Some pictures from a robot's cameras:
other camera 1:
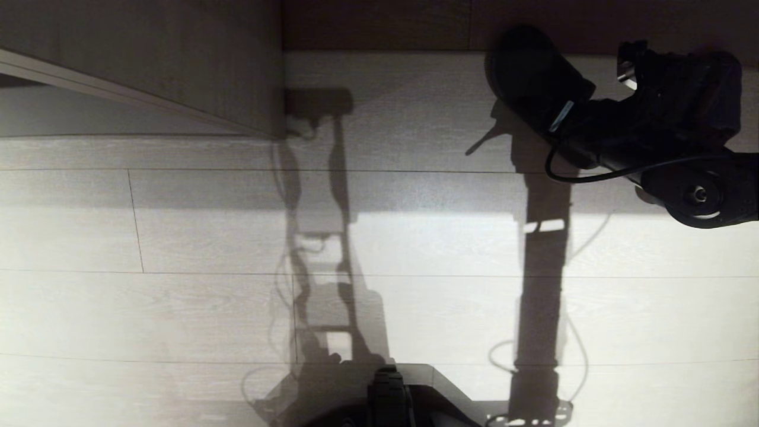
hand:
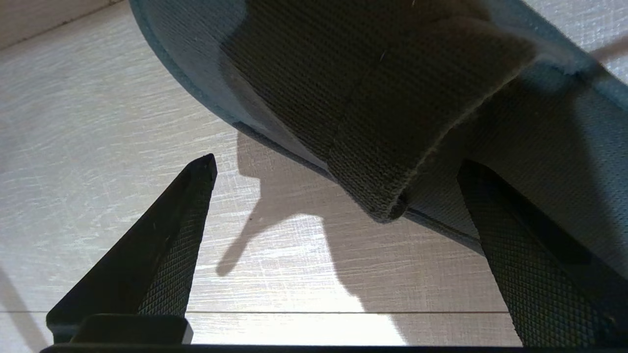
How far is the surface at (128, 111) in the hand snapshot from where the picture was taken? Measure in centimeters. Close to 17.7 cm.
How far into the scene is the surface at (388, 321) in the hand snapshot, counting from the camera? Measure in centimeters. It's about 17.8 cm away.
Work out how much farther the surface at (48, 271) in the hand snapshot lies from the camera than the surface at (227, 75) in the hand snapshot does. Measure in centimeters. Looks like 11.9 cm.
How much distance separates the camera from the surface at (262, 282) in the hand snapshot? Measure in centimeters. Depth: 19.2 cm.
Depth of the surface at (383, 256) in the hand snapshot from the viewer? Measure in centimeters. Close to 16.7 cm.
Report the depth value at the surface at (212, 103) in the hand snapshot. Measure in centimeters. About 15.4 cm.
